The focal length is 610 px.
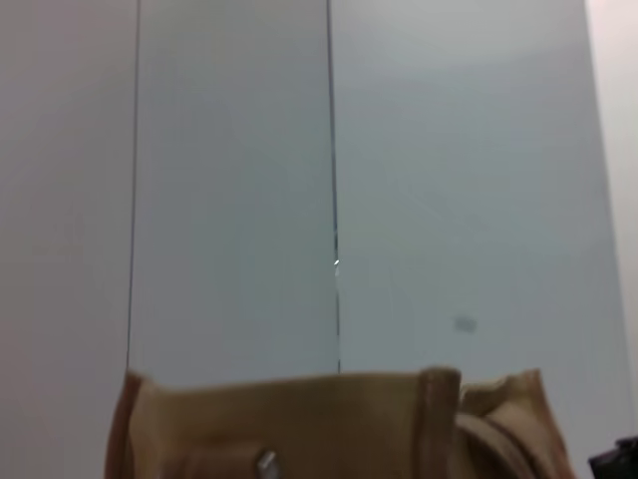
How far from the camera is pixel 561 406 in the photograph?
82.0 cm

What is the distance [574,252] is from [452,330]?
201mm

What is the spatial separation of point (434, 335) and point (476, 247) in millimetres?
145

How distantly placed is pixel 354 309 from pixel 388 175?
223 mm

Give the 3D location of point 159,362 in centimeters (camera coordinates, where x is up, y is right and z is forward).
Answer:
(-13.0, -16.4, 65.7)

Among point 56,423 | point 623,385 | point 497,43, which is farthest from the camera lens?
point 497,43

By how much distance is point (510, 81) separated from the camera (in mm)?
910

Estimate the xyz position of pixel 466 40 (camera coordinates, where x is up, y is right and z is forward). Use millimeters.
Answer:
(314, 239, 950)

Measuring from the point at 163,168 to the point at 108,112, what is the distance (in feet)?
0.29

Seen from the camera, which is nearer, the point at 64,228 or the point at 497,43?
the point at 64,228

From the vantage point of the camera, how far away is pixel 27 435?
0.53m

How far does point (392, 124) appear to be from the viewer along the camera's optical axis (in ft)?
3.24

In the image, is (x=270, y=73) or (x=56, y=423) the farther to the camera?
(x=270, y=73)

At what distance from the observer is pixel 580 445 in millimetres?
803

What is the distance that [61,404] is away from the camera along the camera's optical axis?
55.5cm

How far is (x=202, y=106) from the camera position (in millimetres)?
767

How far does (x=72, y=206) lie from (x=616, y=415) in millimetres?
704

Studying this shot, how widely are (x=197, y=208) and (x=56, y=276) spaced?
0.685 ft

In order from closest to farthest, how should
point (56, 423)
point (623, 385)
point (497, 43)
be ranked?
point (56, 423) < point (623, 385) < point (497, 43)

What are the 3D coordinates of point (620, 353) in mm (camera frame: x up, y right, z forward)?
(-145, 401, 798)

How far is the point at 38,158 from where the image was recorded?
56.7 cm

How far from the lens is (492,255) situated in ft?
2.91

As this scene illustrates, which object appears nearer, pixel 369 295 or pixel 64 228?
pixel 64 228
